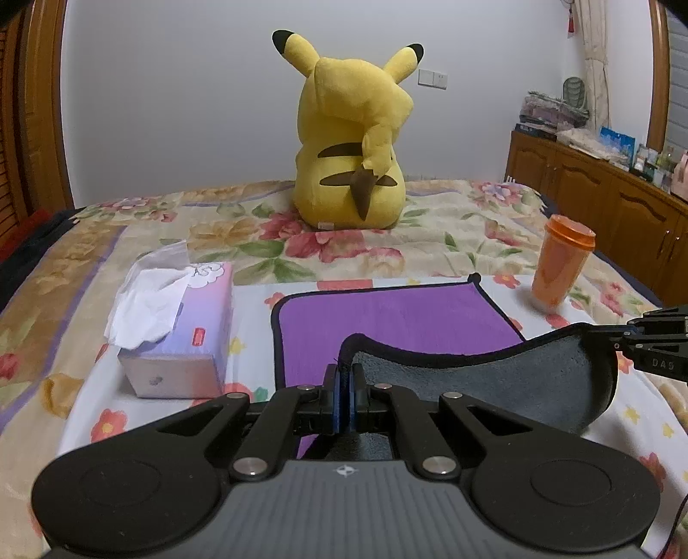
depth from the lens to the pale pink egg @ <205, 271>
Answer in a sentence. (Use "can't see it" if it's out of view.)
can't see it
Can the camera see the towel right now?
yes
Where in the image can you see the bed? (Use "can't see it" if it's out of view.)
<451, 232>
